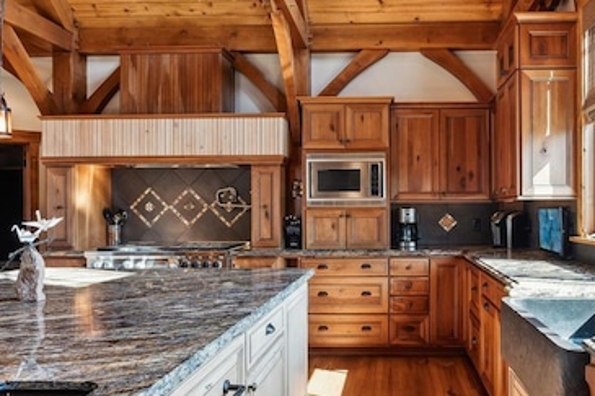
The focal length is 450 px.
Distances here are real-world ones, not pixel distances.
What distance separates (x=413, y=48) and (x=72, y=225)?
3.74 meters

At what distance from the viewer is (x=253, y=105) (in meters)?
4.92

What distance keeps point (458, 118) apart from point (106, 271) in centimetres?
317

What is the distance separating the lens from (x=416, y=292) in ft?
12.5

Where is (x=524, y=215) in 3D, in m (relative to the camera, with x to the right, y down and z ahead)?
(2.11, 0.17, 3.85)

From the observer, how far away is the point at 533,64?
297 centimetres

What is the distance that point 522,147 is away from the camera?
2981mm

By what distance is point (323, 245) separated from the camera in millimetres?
4214

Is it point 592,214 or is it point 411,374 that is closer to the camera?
point 592,214

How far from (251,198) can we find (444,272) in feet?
6.39

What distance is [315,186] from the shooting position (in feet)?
13.8

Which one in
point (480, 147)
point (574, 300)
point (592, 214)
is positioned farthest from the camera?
point (480, 147)

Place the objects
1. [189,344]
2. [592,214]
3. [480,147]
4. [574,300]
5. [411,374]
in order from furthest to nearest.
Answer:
[480,147]
[411,374]
[592,214]
[574,300]
[189,344]

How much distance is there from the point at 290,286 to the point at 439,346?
7.33 feet

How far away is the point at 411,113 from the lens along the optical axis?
421cm

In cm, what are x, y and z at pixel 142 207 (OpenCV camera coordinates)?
(-157, 11, 513)

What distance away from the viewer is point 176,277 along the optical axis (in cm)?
241

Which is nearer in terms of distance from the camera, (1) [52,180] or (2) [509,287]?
(2) [509,287]

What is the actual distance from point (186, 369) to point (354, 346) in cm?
303

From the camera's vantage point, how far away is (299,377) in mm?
2556

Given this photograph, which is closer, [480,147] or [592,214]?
[592,214]

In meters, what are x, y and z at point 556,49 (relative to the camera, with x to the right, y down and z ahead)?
(1.85, -1.06, 2.93)

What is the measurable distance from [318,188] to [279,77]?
1.37m
